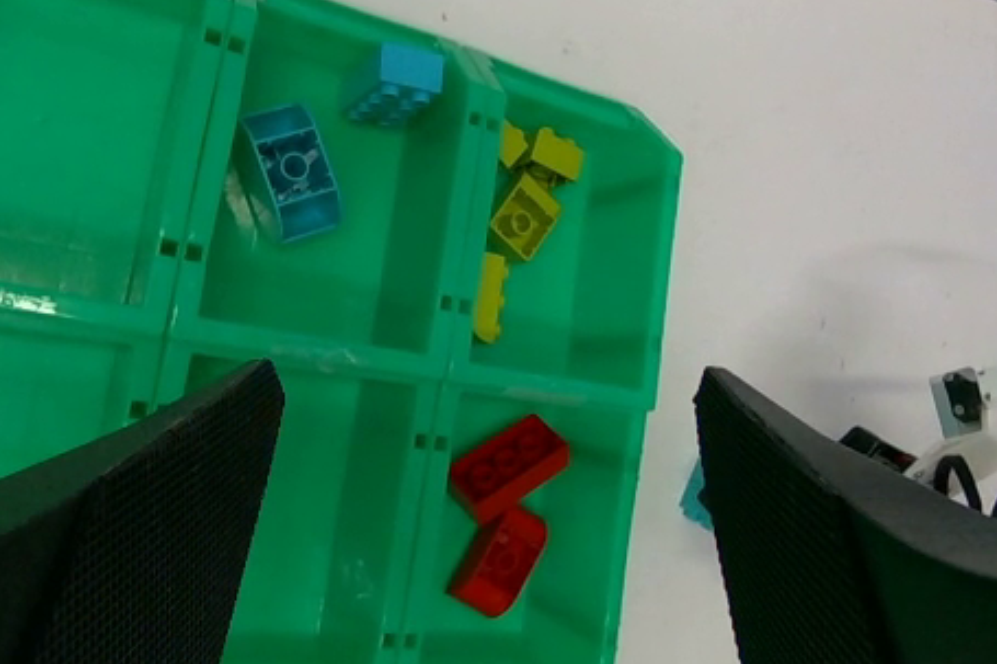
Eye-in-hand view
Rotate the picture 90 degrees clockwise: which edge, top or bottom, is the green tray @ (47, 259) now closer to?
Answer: Top.
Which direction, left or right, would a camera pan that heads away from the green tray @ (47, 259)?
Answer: Right.
